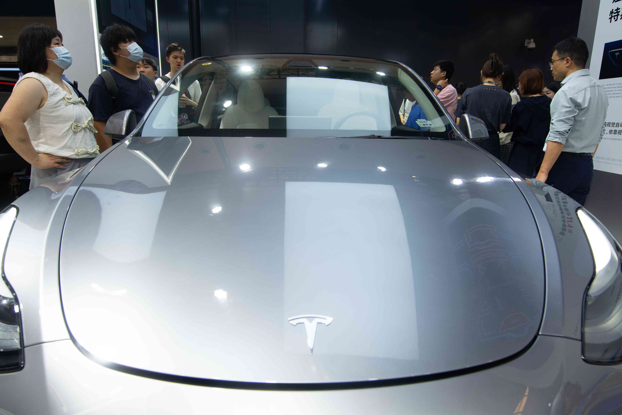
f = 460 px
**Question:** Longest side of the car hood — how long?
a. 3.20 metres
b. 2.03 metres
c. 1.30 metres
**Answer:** c

